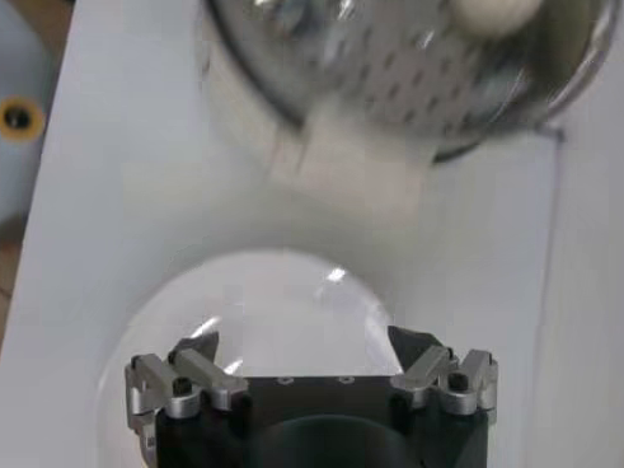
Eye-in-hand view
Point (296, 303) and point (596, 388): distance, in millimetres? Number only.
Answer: 352
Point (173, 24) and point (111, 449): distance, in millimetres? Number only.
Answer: 412
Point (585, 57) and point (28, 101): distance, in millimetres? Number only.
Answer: 933
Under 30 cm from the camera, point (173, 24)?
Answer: No.
